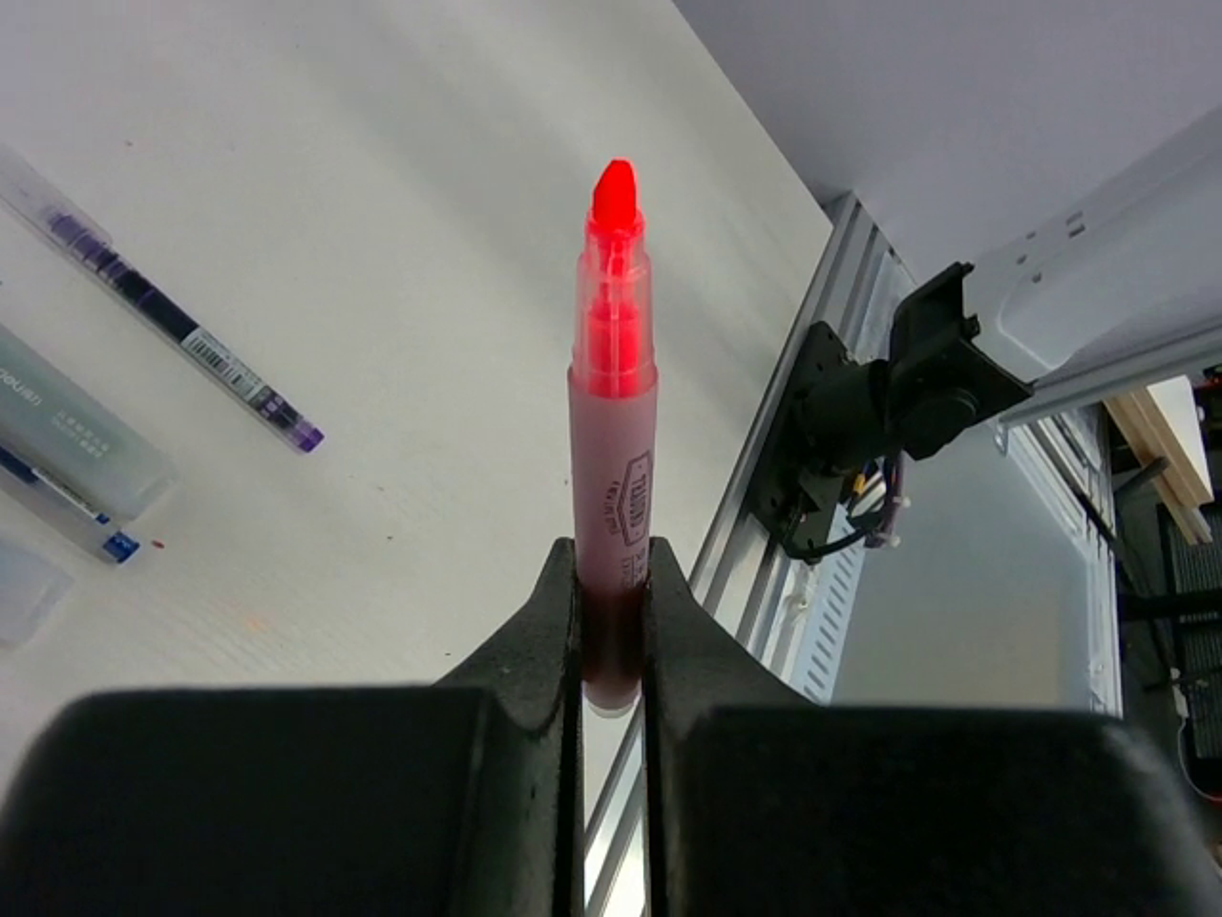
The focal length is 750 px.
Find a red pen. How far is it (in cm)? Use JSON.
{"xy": [613, 373], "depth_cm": 8.8}
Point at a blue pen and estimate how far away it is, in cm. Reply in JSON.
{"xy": [121, 545], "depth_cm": 23.6}
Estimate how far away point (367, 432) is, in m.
0.308
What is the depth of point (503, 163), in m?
0.407
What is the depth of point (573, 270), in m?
0.434
